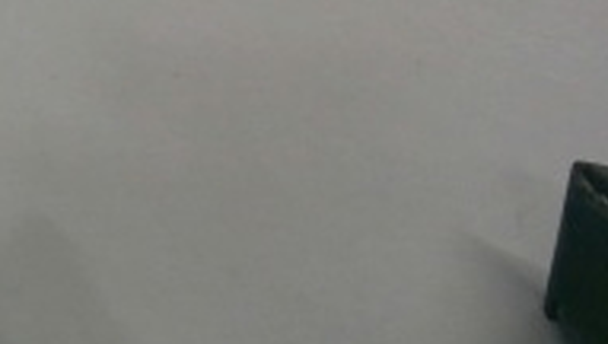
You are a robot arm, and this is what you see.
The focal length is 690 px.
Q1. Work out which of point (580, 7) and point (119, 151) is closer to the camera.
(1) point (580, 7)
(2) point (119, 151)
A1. 2

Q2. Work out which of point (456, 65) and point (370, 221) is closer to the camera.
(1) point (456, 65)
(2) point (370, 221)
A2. 2

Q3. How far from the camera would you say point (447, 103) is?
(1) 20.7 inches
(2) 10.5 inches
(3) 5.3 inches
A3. 3

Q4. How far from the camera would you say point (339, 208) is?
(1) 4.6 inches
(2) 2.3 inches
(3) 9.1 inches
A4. 1

